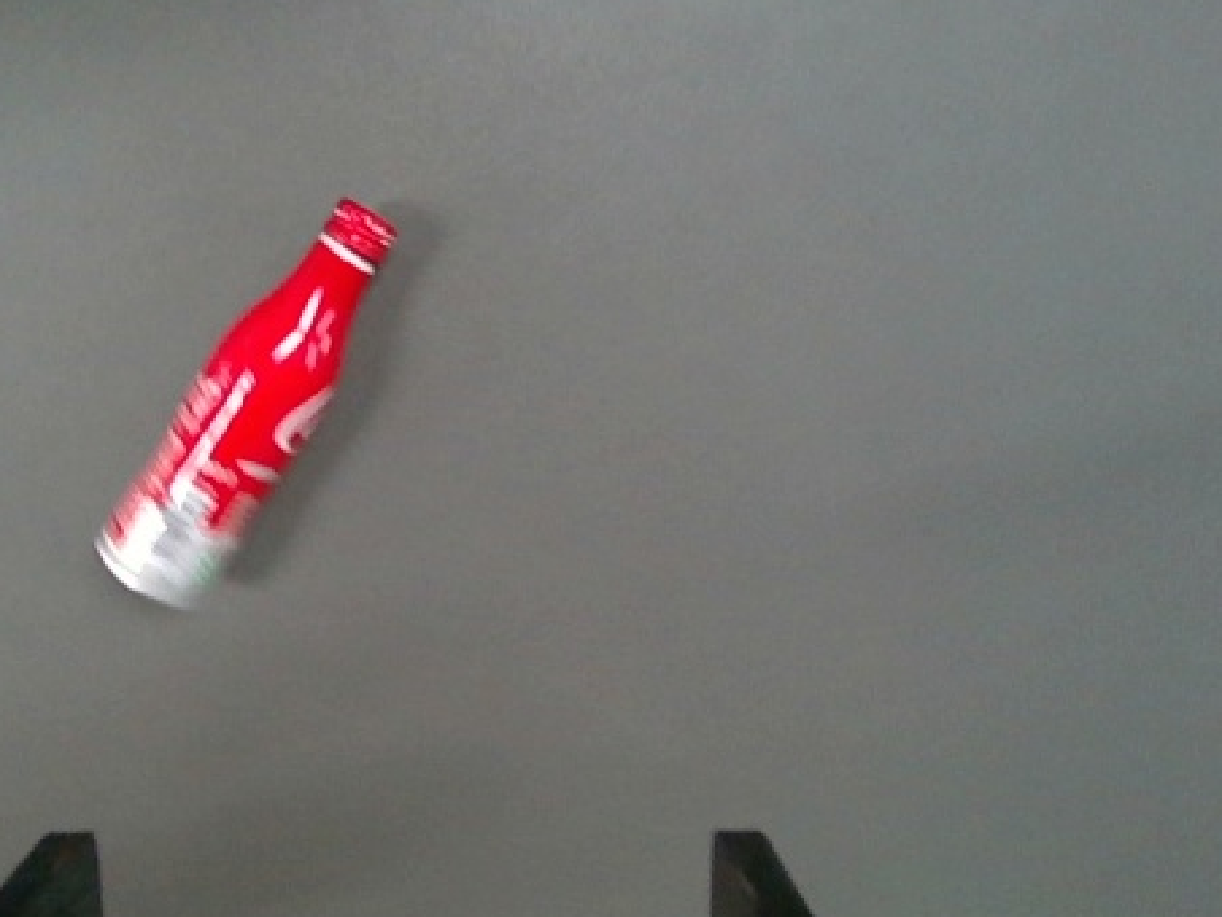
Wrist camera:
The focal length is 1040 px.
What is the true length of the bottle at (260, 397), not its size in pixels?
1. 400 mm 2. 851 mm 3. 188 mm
3. 188 mm

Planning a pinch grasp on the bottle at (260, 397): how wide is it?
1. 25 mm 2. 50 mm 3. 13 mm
2. 50 mm

